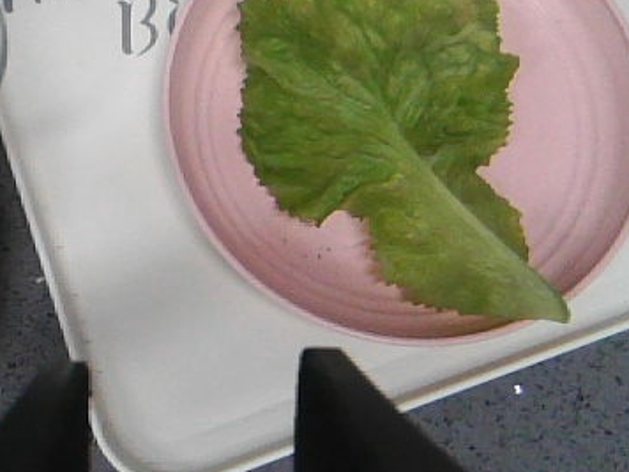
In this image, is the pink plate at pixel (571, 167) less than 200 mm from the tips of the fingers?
nope
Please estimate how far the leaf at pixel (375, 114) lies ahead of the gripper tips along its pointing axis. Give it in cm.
about 23.9 cm
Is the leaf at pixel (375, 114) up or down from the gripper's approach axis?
down
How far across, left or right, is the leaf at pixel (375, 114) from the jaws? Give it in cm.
7.9 cm right
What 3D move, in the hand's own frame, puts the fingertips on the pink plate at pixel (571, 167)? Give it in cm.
16.6 cm right, then 5.5 cm down, then 24.8 cm forward
